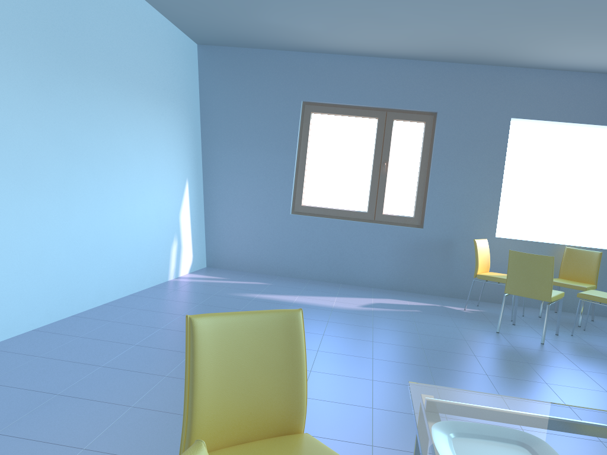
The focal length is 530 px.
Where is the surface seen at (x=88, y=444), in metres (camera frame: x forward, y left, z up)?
(1.97, 0.80, -0.81)

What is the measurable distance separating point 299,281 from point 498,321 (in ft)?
7.20

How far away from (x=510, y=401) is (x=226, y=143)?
5.08m

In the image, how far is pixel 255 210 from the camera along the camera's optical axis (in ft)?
19.5

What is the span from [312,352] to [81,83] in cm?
236

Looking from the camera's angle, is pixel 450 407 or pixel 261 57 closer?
pixel 450 407

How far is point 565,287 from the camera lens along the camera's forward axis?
556 cm

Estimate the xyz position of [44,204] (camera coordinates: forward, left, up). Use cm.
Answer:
(319, 157, 14)

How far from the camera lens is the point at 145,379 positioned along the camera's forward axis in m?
2.63

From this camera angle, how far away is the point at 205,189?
6010mm

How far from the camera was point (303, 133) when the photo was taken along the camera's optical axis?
588 centimetres

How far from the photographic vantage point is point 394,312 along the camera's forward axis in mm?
4721

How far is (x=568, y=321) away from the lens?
510cm

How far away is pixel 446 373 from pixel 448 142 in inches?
122

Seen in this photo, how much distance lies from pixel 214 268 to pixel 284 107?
1.99 meters

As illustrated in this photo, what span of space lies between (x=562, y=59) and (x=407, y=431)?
13.8 feet

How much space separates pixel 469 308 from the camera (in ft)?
17.2

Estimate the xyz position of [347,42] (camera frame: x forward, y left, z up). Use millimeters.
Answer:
(5208, -432, 1835)

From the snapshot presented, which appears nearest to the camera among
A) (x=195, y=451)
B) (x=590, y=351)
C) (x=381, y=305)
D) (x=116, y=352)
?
(x=195, y=451)

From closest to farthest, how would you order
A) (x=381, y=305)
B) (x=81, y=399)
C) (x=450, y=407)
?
(x=450, y=407)
(x=81, y=399)
(x=381, y=305)

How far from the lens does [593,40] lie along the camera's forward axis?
440cm

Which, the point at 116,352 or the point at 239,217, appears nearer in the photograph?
the point at 116,352

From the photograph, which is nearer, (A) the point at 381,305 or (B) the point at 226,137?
(A) the point at 381,305
